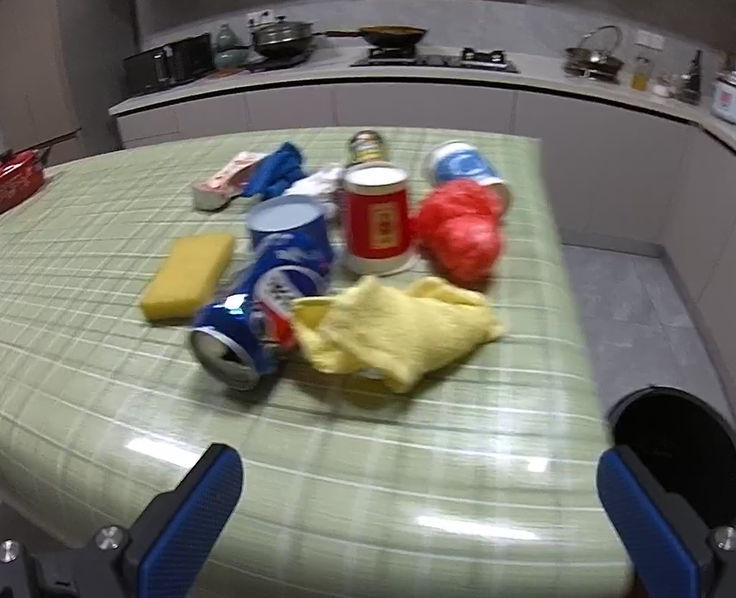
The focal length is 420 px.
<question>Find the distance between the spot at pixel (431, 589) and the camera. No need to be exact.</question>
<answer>That's 16 centimeters.</answer>
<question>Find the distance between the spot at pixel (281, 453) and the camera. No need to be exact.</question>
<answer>That's 22 centimeters.</answer>
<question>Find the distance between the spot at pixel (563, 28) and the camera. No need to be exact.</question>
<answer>That's 168 centimeters.</answer>
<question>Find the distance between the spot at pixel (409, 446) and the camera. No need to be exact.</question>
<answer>That's 22 centimeters.</answer>
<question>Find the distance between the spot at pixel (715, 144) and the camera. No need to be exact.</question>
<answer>That's 119 centimeters.</answer>
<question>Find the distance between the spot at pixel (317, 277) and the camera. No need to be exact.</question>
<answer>That's 29 centimeters.</answer>
